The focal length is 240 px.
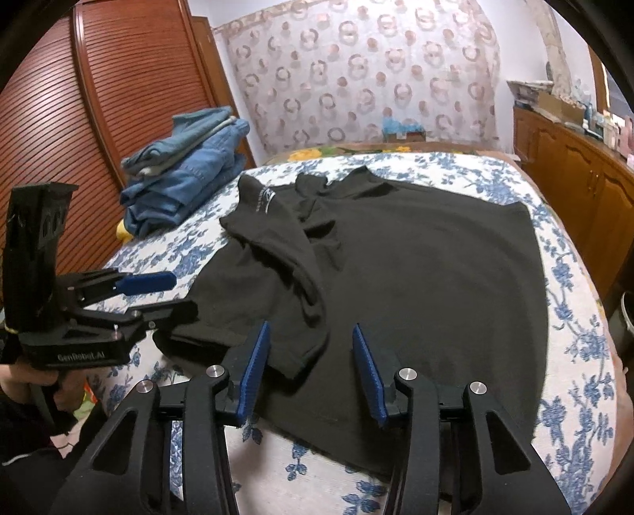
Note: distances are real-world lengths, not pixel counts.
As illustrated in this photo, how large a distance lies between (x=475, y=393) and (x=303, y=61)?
7.442 ft

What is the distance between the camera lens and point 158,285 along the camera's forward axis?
19.7 cm

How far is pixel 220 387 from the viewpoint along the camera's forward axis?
70mm

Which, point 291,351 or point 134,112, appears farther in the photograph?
point 134,112

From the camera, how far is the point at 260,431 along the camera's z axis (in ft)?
0.36

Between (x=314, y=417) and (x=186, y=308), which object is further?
(x=186, y=308)

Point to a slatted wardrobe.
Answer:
(99, 119)

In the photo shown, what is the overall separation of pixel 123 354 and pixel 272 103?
2.33 metres

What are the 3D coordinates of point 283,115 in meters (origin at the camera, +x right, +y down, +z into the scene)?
(-0.238, -1.340, 1.931)

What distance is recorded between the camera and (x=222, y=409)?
0.06 m

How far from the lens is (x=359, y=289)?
0.537 feet

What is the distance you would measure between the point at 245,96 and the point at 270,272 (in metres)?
2.37

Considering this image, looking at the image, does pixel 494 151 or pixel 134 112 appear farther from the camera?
pixel 494 151

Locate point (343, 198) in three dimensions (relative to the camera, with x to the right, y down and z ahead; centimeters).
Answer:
(3.8, -7.3, 26.8)

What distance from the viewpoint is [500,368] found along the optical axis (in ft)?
0.30

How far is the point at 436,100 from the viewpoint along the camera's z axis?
141.7cm

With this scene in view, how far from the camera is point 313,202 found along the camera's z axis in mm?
263

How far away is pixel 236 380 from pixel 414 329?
0.10m
